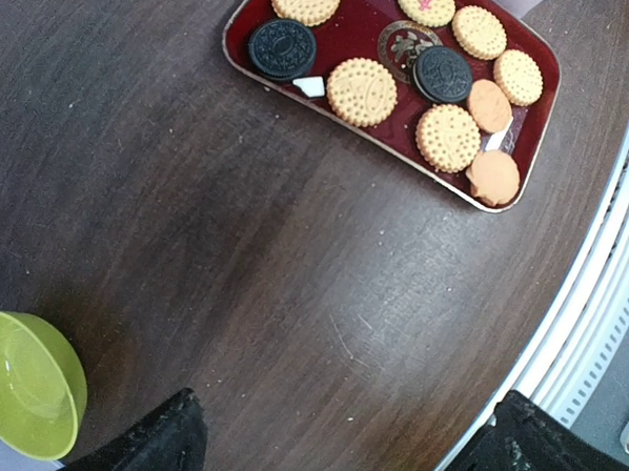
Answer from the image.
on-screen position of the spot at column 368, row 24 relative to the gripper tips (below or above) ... above
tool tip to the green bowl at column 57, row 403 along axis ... 5.3 cm
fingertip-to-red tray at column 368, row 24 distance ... 24.8 cm
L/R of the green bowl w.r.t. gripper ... left
